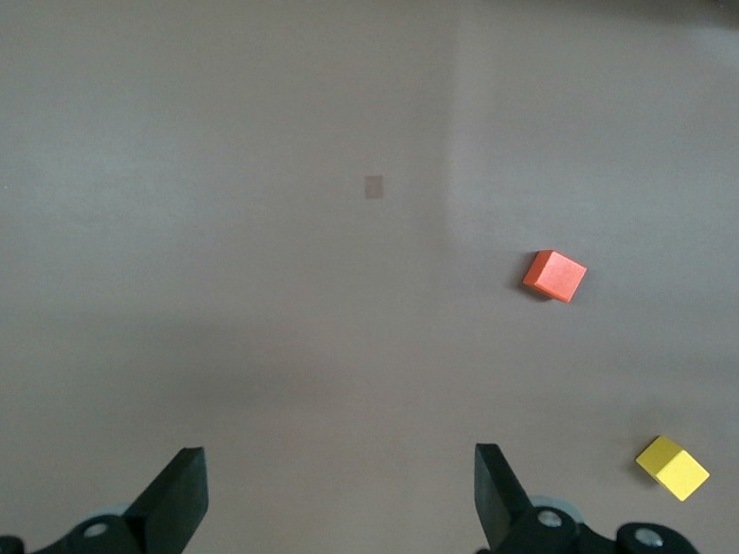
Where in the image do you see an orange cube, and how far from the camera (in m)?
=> (554, 276), 0.56 metres
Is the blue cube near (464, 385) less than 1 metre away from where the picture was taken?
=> I don't see any blue cube in this image.
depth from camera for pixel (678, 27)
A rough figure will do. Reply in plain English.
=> About 0.58 metres.
